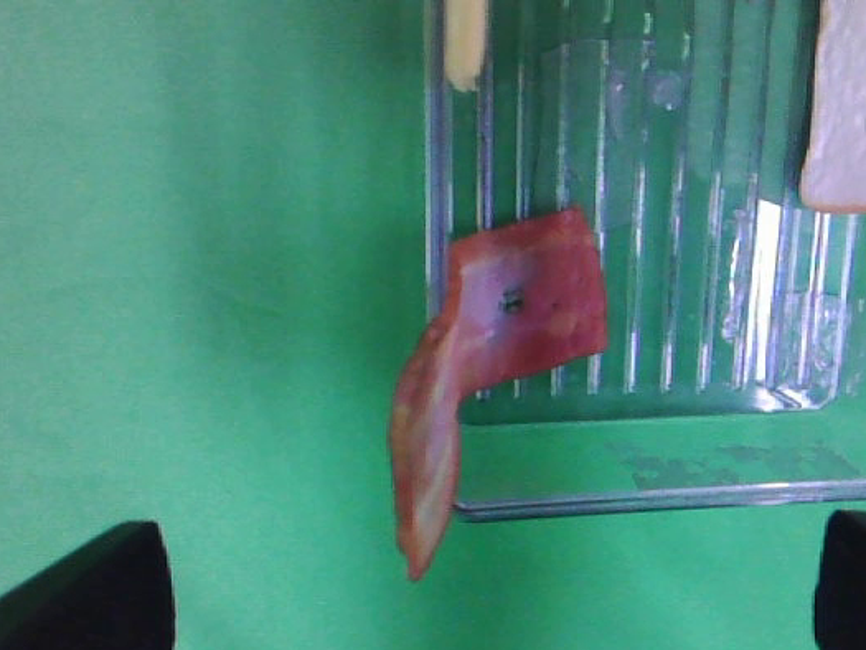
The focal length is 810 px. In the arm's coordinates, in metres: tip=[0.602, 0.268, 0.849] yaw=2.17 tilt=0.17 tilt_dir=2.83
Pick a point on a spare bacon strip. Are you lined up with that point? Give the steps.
Spare bacon strip: pixel (490, 332)
Spot straight below the gripper: (461, 464)
Offset right in the image: about 0.016 m
Offset up in the image: about 0.012 m
Image right, in the arm's axes = (cos(yaw), sin(yaw)) = (cos(2.17), sin(2.17)) = (-0.564, 0.826)
Image up, in the arm's axes = (-sin(yaw), cos(yaw)) = (-0.826, -0.564)
Move = offset right * image right + offset up * image up = 0.016 * (-0.564, 0.826) + 0.012 * (-0.826, -0.564) = (-0.019, 0.006) m
Goal = tip + move = (0.602, 0.268) + (-0.019, 0.006) = (0.583, 0.274) m
Distance to move = sqrt((-0.019)^2 + 0.006^2) = 0.01992 m
Lined up (within 0.02 m)? 0.01992 < 0.02, so yes
